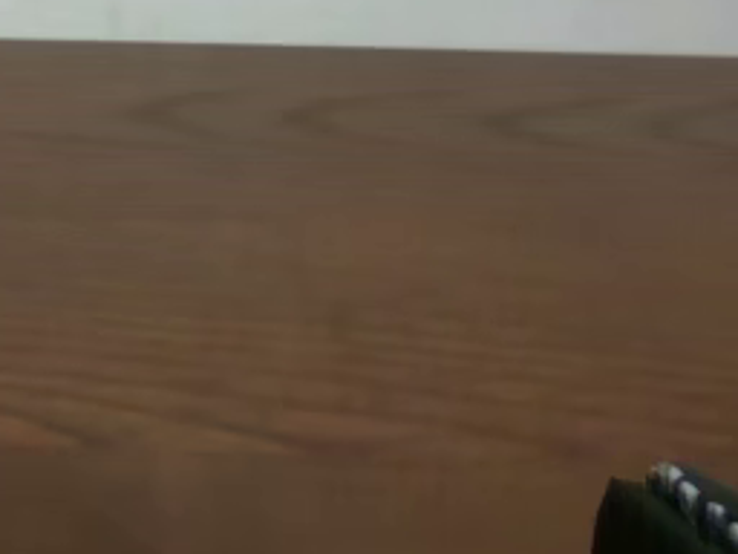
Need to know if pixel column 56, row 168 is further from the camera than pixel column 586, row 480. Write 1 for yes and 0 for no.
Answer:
1
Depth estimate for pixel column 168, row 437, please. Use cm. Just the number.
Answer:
32.1
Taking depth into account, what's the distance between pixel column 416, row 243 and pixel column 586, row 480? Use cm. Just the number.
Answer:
13.9
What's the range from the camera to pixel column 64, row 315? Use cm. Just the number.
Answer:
36.3
